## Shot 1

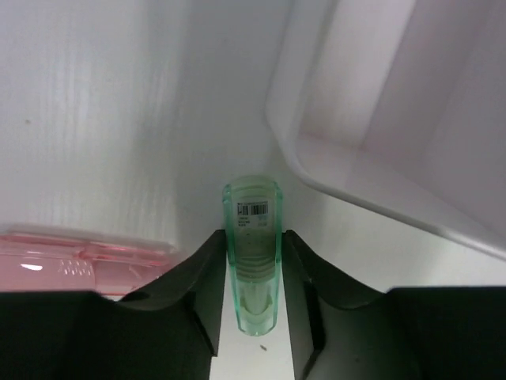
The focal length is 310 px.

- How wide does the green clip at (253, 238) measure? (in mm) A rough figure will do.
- about 24 millimeters
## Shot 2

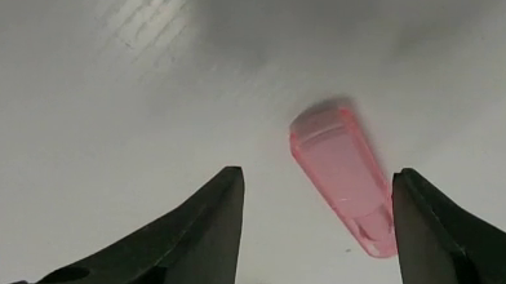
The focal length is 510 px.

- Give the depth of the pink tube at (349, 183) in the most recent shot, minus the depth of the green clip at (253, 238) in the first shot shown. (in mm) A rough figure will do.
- 73 millimeters
